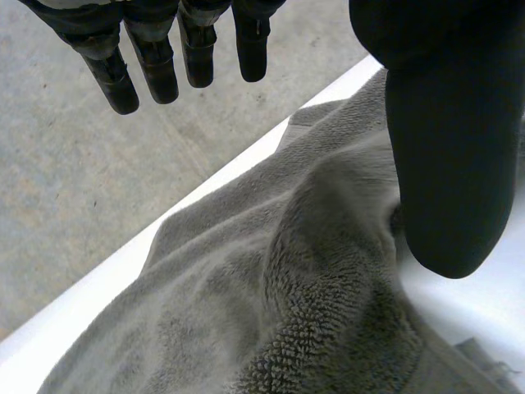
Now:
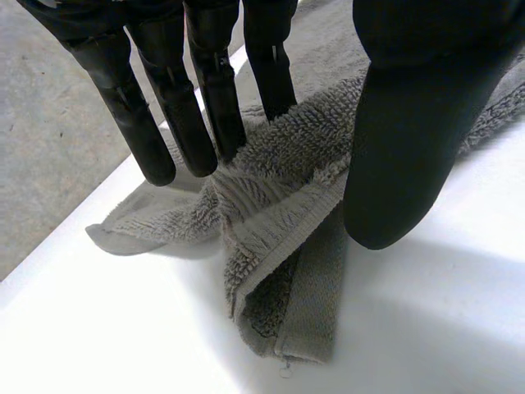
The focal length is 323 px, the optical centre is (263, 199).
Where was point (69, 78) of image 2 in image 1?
[109, 157]
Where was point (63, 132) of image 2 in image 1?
[97, 202]
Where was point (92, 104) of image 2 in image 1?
[124, 179]
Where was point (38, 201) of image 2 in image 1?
[66, 257]
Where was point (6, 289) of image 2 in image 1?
[22, 335]
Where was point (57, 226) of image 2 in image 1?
[78, 280]
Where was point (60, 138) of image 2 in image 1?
[93, 206]
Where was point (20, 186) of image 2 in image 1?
[54, 244]
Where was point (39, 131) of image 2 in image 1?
[78, 200]
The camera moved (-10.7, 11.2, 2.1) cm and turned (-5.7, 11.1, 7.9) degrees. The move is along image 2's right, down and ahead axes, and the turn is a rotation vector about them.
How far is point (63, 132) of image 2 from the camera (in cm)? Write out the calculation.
Match in image 1: (97, 202)
Lens distortion: small
Without the rotation = (97, 202) rotated by (5.7, -11.1, -7.9) degrees = (8, 199)
Disparity in y = 199 - 132 = 67 px
Pixels from centre = 199 - 199 = 0 px
Depth = (focal length * move down - pixels from centre * move ahead) / disparity = (323 * 11.2 - 0 * 2.1) / 67 = (3617.6 - 0) / 67 = 3617.6 / 67 = 54.0 cm
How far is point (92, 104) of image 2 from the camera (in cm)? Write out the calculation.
Match in image 1: (124, 179)
Lens distortion: small
Without the rotation = (124, 179) rotated by (5.7, -11.1, -7.9) degrees = (36, 169)
Disparity in y = 169 - 104 = 65 px
Pixels from centre = 169 - 199 = -30 px
Depth = (focal length * move down - pixels from centre * move ahead) / disparity = (323 * 11.2 - (-30) * 2.1) / 65 = (3617.6 - (-63)) / 65 = 3680.6 / 65 = 56.6 cm
